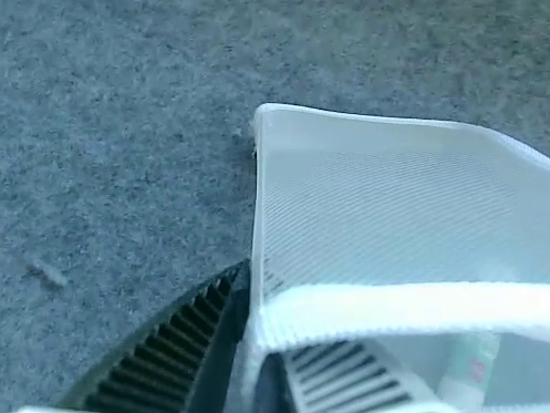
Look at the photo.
1. What's the z-distance of the surface at (178, 100) from the camera?
approx. 30.6 centimetres
2. How far does the surface at (194, 205) lie from the point of view of this shot?
approx. 28.3 centimetres
3. Where along the depth axis is the surface at (164, 152), counting from the camera?
approx. 29.5 centimetres
4. If I'm looking through this camera, how far away is the surface at (175, 331)?
approx. 10.4 centimetres
5. is the camera less than 60 centimetres away from the surface at (390, 136)
yes
6. the depth at the surface at (491, 64)?
approx. 29.8 centimetres
7. Could you estimate how far the surface at (396, 124) is from the camera?
approx. 27.4 centimetres
